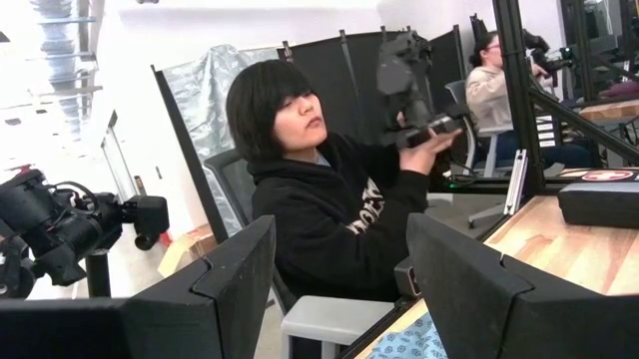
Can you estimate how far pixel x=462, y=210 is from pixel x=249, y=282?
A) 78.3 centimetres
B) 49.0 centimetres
A
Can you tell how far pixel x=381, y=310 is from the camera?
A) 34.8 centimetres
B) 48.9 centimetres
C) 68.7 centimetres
B
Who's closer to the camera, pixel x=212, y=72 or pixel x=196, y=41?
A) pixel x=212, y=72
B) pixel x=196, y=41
A
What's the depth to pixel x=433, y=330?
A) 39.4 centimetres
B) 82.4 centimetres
A
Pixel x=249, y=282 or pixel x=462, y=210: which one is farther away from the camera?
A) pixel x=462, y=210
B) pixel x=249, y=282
A
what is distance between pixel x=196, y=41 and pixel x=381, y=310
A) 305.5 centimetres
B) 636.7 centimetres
A
